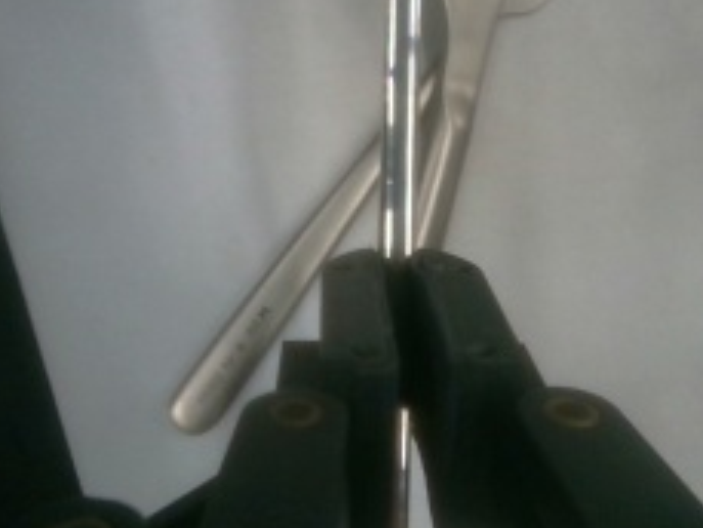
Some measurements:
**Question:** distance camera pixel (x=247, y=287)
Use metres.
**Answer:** approximately 0.167 m

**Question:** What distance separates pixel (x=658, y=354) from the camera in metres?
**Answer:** approximately 0.181 m

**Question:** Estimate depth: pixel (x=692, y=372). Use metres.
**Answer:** approximately 0.182 m

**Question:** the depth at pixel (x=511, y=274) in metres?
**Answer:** approximately 0.175 m

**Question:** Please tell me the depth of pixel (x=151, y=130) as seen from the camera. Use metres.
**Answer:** approximately 0.162 m

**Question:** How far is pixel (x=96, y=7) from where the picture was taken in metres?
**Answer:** approximately 0.159 m

